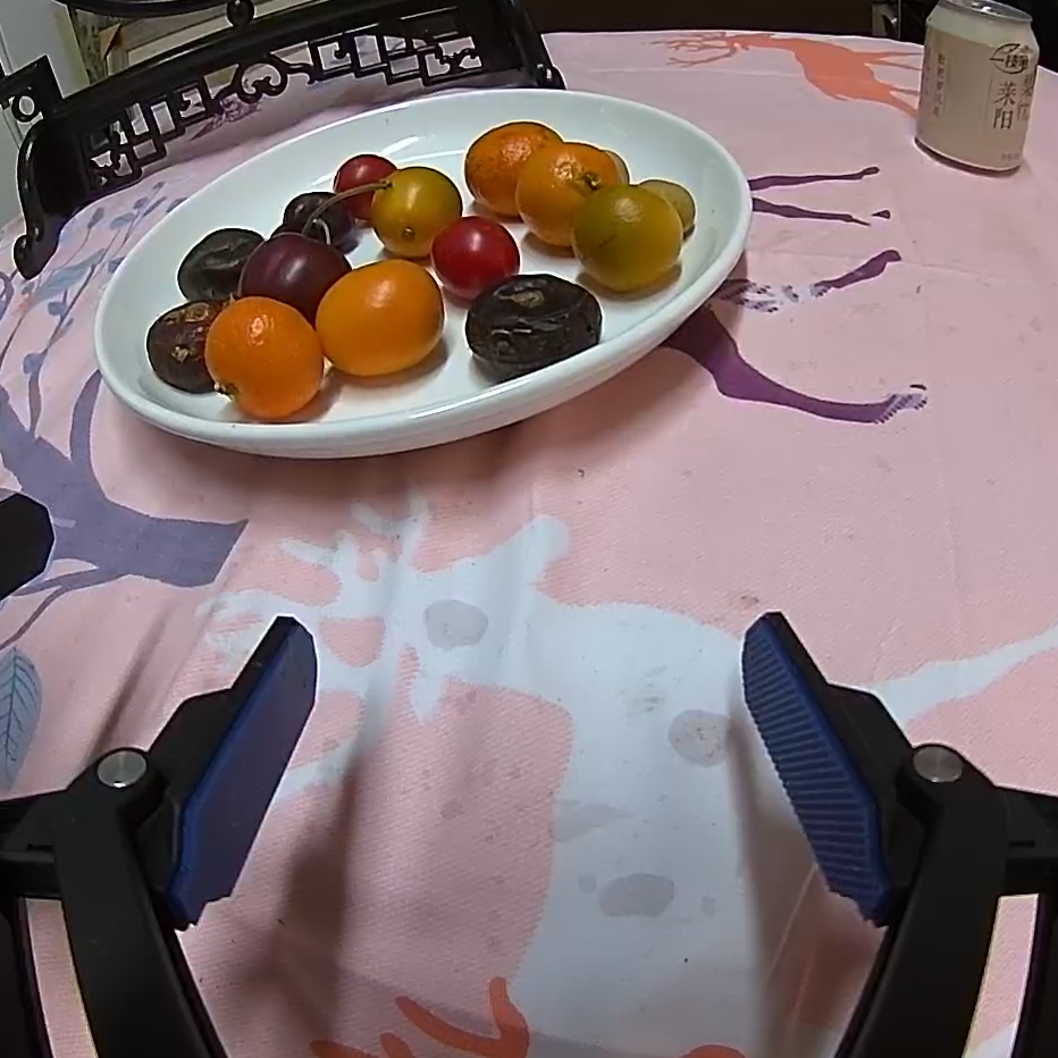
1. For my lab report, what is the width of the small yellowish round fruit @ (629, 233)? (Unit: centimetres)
roughly 3.6 centimetres
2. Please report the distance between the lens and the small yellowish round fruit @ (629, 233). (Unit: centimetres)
roughly 21.8 centimetres
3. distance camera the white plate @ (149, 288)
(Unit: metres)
roughly 0.260 metres
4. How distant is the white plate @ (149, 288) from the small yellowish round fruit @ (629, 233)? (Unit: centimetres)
roughly 20.0 centimetres
